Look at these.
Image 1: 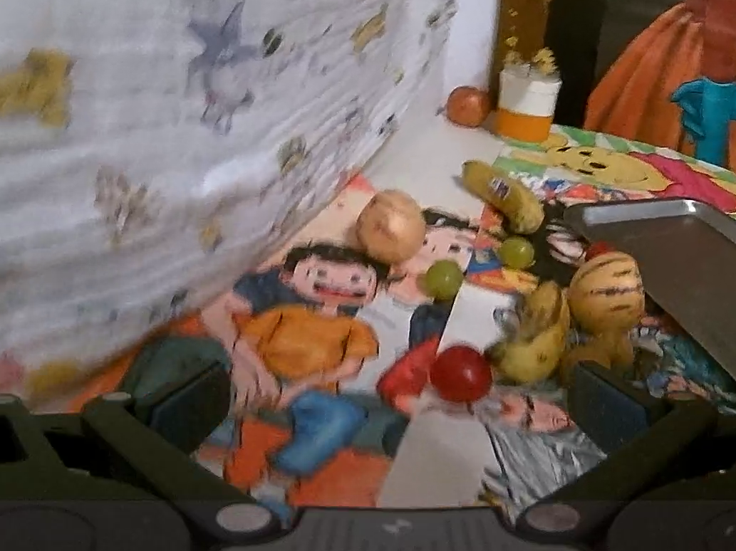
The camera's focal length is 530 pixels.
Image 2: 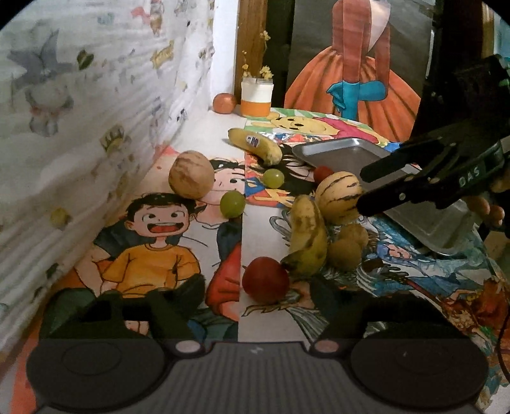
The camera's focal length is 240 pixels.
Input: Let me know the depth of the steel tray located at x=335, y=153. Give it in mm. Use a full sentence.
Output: The steel tray located at x=335, y=153 sits 404 millimeters from the camera.
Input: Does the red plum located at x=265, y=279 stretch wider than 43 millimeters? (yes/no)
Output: No.
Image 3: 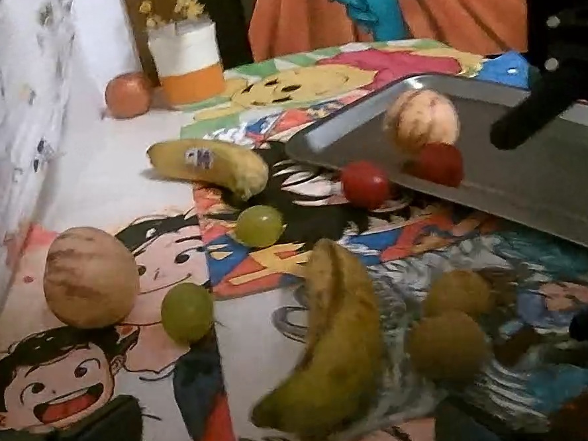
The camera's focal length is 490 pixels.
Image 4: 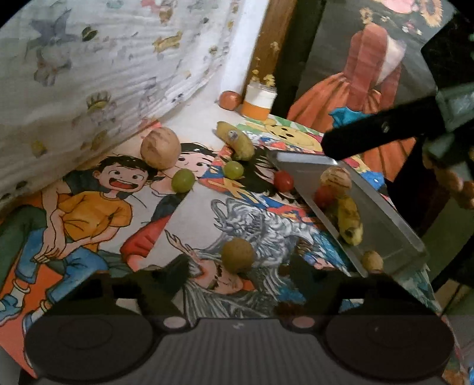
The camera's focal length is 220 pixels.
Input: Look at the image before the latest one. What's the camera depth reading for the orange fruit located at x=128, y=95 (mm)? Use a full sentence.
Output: From the lens, the orange fruit located at x=128, y=95 is about 558 millimeters away.
